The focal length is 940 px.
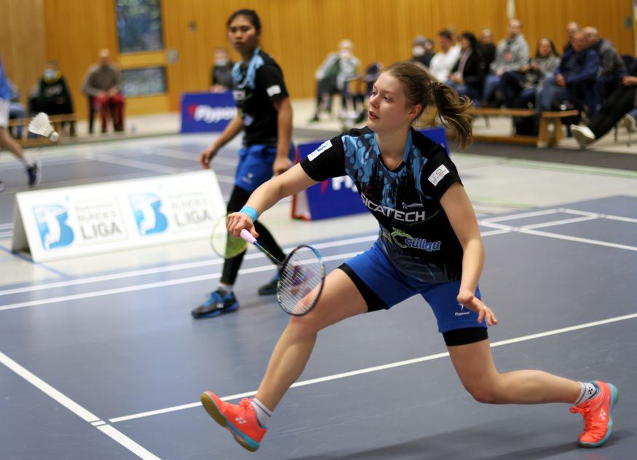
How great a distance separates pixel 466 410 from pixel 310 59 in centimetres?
2557

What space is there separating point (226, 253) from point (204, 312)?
411 mm

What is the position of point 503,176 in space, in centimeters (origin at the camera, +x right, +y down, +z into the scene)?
(231, -66, 1175)

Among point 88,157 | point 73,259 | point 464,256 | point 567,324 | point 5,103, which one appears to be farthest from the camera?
point 88,157

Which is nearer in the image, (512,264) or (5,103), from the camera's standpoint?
(512,264)

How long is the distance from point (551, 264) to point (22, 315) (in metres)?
3.78

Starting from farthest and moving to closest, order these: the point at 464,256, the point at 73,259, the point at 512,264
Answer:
the point at 73,259 → the point at 512,264 → the point at 464,256

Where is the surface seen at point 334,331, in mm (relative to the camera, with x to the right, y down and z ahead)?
(96, 608, 5648)

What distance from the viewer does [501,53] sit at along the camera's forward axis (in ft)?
55.9

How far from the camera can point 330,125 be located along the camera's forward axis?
20203 mm

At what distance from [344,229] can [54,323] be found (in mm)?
3443

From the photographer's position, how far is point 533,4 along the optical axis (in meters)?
27.4

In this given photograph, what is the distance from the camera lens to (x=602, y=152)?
1312 cm

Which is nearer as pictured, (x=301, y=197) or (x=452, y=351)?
(x=452, y=351)

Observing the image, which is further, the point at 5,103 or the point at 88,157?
the point at 88,157

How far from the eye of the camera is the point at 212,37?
26984mm

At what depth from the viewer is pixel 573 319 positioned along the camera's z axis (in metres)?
5.48

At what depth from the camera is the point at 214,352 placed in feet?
17.5

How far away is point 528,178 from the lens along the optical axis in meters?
11.4

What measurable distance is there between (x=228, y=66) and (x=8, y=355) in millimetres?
17385

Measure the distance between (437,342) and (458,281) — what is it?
68.1 inches

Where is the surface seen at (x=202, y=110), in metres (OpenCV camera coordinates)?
(-2.50, -2.58, 20.31)

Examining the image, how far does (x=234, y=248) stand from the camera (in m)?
6.02
